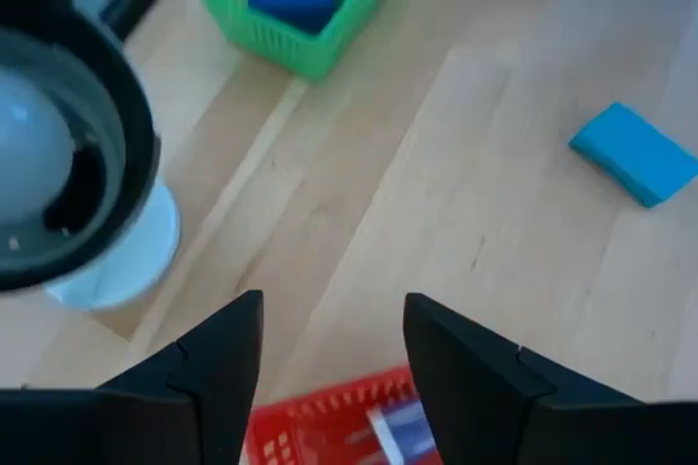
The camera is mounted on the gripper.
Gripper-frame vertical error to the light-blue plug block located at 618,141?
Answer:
up: 24 millimetres
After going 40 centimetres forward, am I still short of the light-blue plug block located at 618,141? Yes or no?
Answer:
no
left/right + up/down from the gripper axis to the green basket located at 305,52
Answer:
left: 3 millimetres / up: 76 millimetres
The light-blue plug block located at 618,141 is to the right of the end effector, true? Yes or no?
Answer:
yes
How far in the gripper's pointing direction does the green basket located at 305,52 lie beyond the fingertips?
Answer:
approximately 203 millimetres
